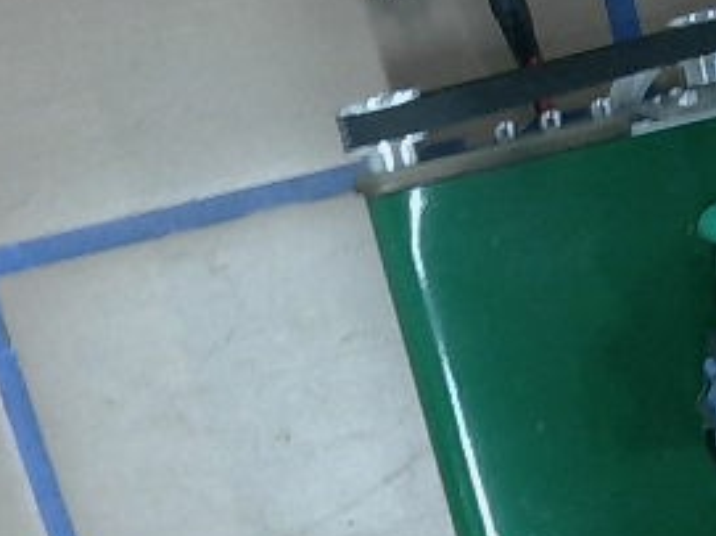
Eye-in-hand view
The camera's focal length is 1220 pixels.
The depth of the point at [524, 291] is 13.9 inches.
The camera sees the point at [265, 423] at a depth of 17.4 inches.
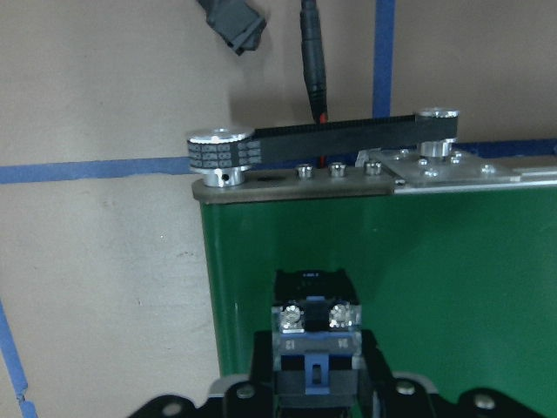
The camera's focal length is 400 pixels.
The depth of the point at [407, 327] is 7.3 inches.
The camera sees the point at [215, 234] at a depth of 6.5 inches.
